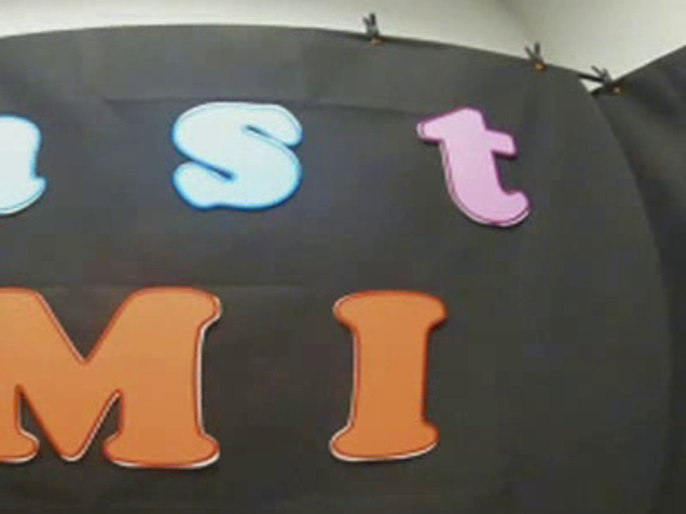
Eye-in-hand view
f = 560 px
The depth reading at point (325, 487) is 30.2 inches.
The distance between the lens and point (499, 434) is 34.2 inches.
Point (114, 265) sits 31.1 inches from the camera.
